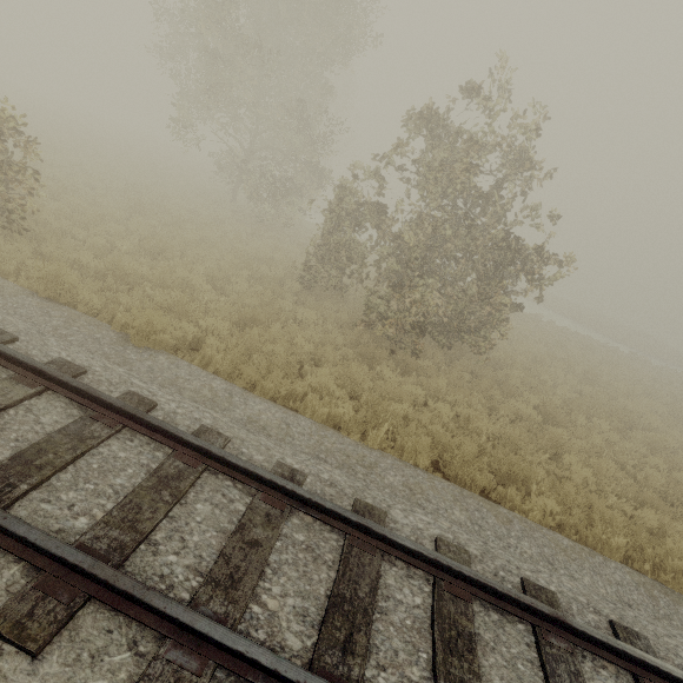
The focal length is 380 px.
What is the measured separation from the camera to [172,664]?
8.19 ft

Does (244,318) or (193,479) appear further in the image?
(244,318)

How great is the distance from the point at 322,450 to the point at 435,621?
8.02 ft

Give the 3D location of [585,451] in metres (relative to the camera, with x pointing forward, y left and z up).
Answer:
(9.27, -6.00, -2.71)

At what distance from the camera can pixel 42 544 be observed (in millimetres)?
2697

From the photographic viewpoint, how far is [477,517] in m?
5.25

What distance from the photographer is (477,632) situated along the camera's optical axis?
3.55 meters

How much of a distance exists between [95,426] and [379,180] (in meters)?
10.5

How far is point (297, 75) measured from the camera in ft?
71.4

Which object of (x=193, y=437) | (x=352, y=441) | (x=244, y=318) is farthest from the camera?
(x=244, y=318)

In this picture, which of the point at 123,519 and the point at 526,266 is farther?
the point at 526,266

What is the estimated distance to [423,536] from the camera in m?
4.38

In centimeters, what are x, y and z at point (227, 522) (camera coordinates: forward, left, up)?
(364, 111, -176)

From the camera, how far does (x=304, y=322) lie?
10280mm

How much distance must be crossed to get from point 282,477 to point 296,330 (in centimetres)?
494

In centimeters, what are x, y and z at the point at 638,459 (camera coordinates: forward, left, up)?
(1008, -793, -316)

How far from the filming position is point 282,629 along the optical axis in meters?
2.98

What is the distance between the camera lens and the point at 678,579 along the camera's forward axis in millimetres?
5540

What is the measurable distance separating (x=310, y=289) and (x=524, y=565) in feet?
32.8

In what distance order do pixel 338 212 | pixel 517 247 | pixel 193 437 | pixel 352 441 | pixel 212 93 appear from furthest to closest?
pixel 212 93 > pixel 338 212 > pixel 517 247 > pixel 352 441 > pixel 193 437

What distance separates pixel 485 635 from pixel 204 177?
3412 centimetres

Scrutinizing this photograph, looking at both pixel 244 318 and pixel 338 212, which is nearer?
pixel 244 318
